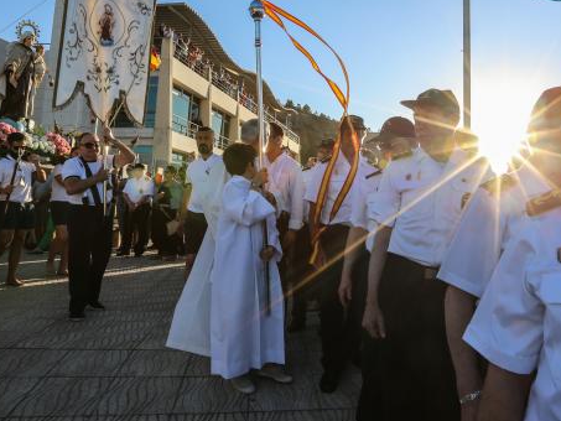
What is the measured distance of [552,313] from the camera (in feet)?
4.22

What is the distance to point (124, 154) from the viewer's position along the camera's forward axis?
23.4 feet

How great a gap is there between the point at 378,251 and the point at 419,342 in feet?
1.96

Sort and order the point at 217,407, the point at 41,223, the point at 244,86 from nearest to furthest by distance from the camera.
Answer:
the point at 217,407 < the point at 41,223 < the point at 244,86

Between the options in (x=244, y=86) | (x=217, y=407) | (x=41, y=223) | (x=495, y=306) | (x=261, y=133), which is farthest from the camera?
(x=244, y=86)

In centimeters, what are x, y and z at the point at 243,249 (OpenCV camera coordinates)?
(-30, 32, 442)

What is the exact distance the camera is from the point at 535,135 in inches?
81.8

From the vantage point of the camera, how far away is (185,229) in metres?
7.26

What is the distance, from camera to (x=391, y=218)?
10.00 ft

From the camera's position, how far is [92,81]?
991 cm

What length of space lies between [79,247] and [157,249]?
6505 millimetres

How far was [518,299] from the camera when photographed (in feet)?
4.68

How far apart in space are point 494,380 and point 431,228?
1.34 m

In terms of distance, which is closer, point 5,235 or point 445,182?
point 445,182

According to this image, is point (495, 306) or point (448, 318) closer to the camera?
point (495, 306)

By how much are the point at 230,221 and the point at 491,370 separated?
3.18m

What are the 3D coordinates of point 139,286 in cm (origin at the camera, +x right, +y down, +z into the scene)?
(-214, 115, 828)

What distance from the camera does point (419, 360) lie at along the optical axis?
2627 millimetres

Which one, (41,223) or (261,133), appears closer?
(261,133)

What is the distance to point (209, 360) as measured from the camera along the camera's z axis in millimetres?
4984

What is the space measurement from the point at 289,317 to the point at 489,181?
5093 millimetres

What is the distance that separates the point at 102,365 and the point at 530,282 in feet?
13.4

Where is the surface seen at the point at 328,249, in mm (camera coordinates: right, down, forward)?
(523, 405, 5363)
